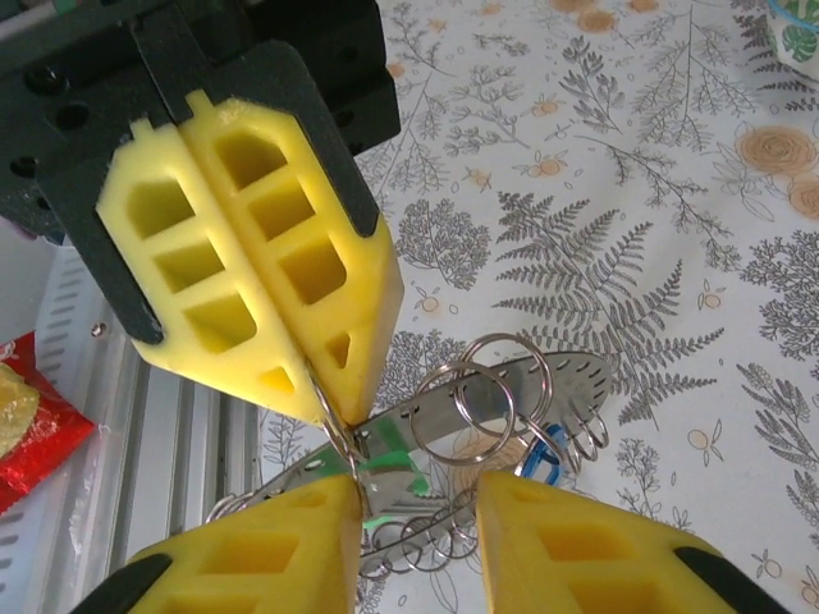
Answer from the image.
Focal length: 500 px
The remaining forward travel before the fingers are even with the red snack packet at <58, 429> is 14.1 cm.
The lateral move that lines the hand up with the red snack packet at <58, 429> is 18.7 cm left.
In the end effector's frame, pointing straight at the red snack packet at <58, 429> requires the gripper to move down.
